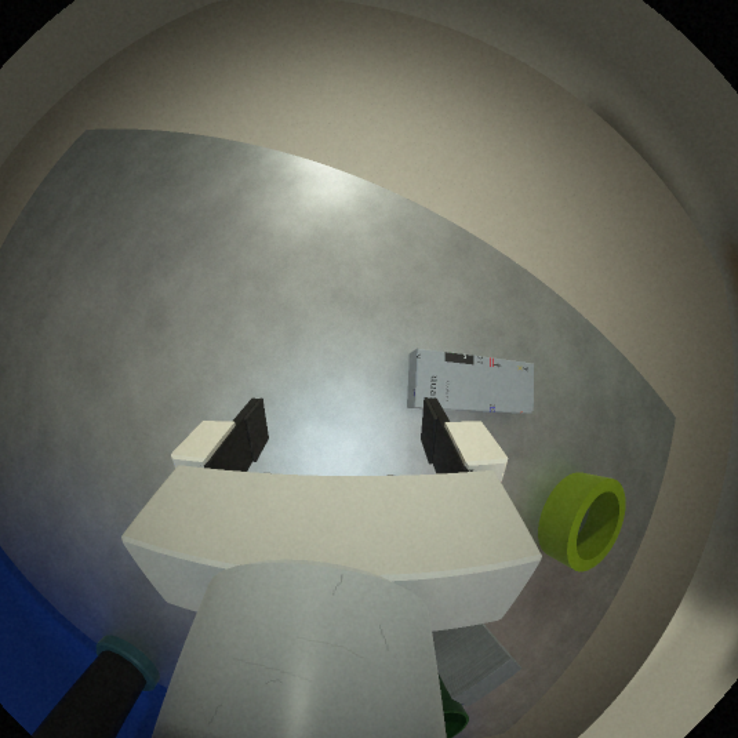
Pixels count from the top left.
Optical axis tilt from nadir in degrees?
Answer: 12
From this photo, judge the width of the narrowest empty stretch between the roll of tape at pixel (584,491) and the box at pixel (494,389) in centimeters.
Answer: 9.8
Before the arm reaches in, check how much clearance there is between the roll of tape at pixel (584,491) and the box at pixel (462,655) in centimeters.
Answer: 10.1
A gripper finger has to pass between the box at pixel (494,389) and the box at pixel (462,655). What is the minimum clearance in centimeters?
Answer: 17.8
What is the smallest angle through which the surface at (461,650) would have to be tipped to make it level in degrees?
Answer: 90
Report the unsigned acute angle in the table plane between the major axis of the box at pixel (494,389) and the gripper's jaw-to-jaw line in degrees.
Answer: 4
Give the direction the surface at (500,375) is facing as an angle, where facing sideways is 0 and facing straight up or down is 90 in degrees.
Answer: 90
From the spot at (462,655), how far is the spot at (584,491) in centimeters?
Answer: 18.6
